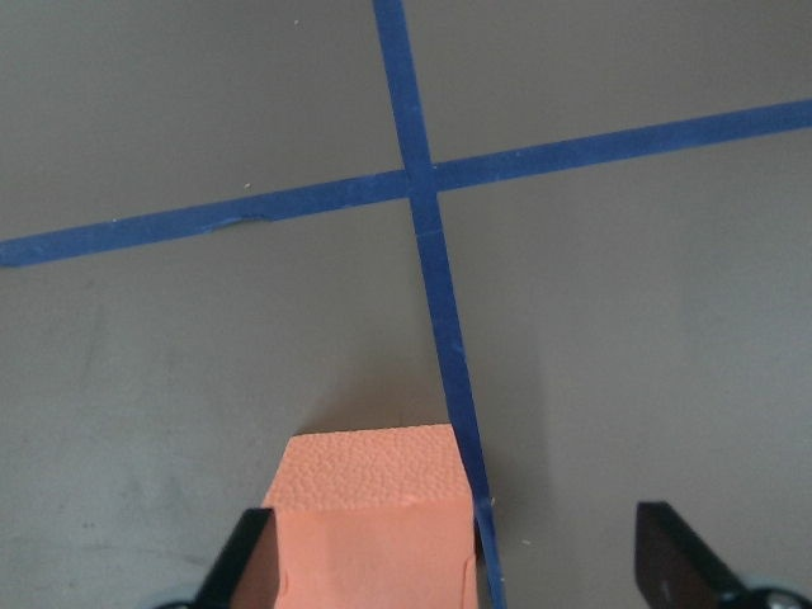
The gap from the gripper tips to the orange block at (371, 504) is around 2.3 cm.
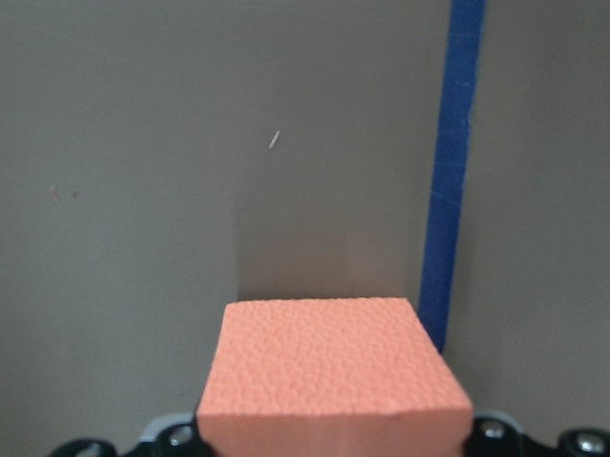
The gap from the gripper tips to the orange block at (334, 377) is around 5.1 cm.
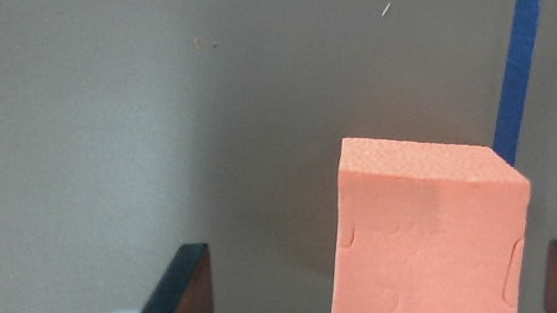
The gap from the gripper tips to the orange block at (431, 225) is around 2.2 cm.
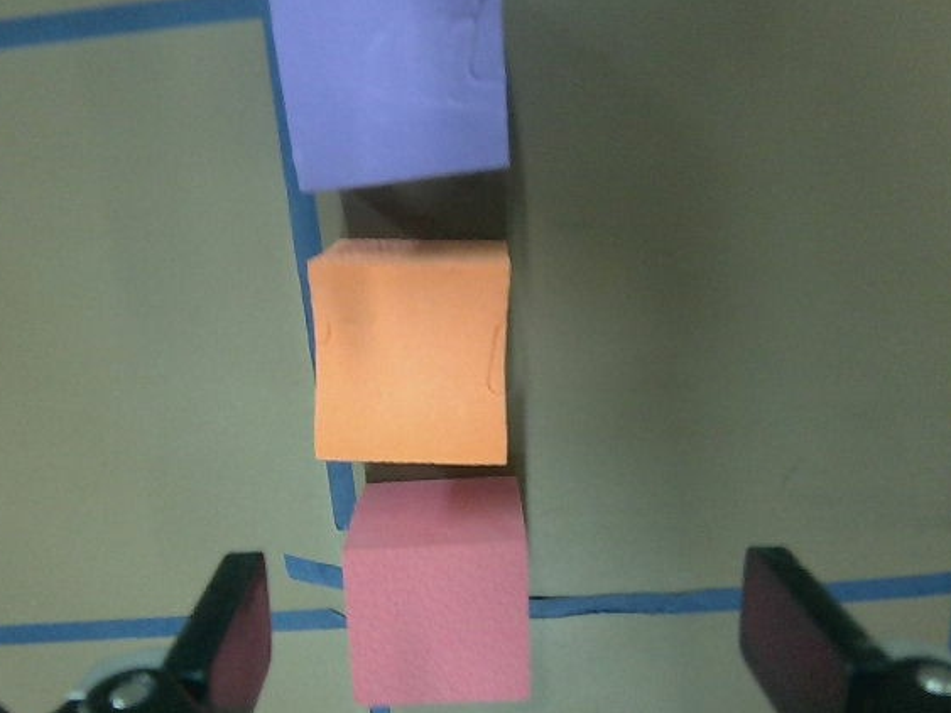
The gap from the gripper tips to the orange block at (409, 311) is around 9.3 cm.
